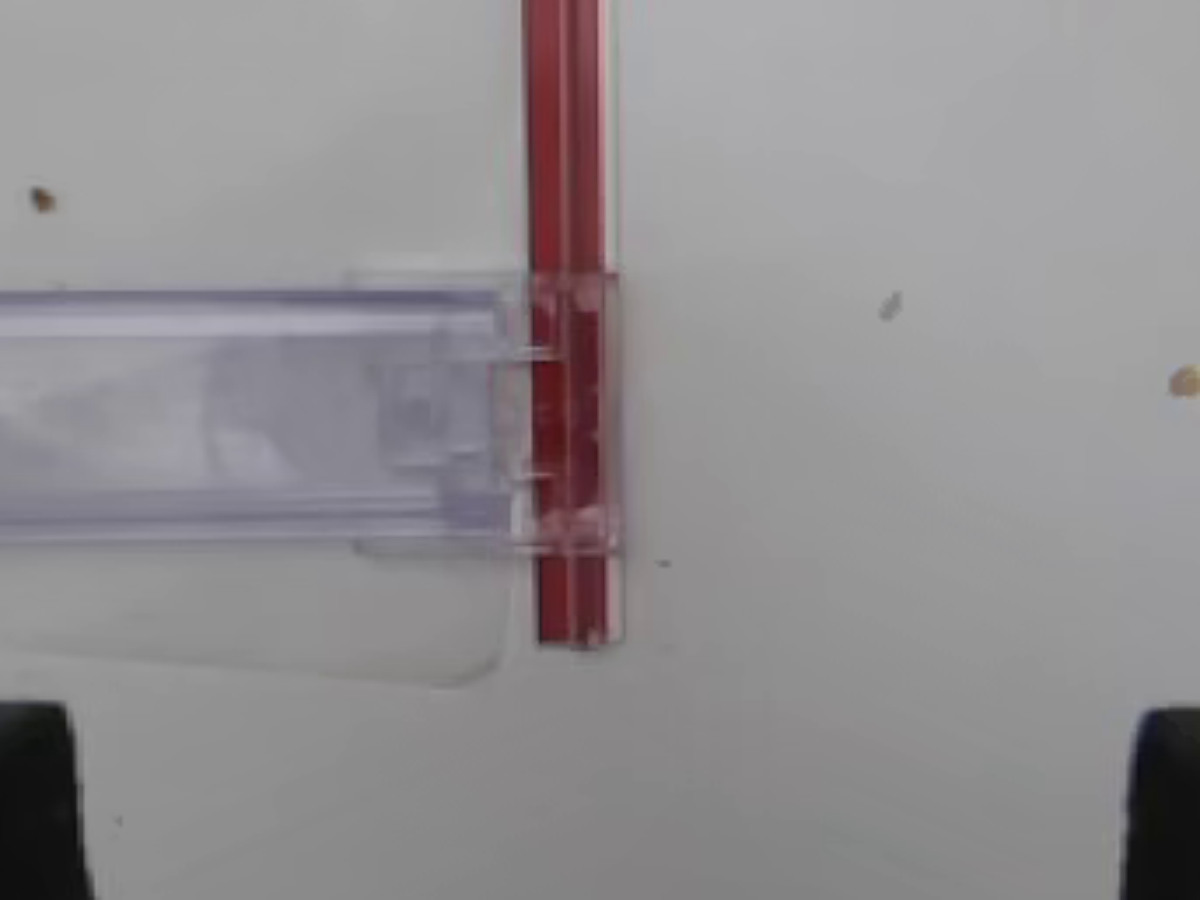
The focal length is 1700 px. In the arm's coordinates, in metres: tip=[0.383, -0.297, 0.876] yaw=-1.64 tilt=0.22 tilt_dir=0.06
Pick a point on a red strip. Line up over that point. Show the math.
Red strip: pixel (565, 19)
Spot straight below the gripper: (624, 474)
Offset right in the picture ≈ -0.008 m
Offset up in the picture ≈ 0.062 m
Picture right, in the arm's axes = (cos(yaw), sin(yaw)) = (cos(-1.64), sin(-1.64)) = (-0.069, -0.998)
Picture up, in the arm's axes = (-sin(yaw), cos(yaw)) = (0.998, -0.069)
Move = offset right * picture right + offset up * picture up = -0.008 * (-0.069, -0.998) + 0.062 * (0.998, -0.069) = (0.062, 0.004) m
New position = tip + move = (0.383, -0.297) + (0.062, 0.004) = (0.445, -0.293) m
Distance to move = sqrt(0.062^2 + 0.004^2) = 0.062 m
Already lined up (within 0.02 m)? 0.062 >= 0.02, so no
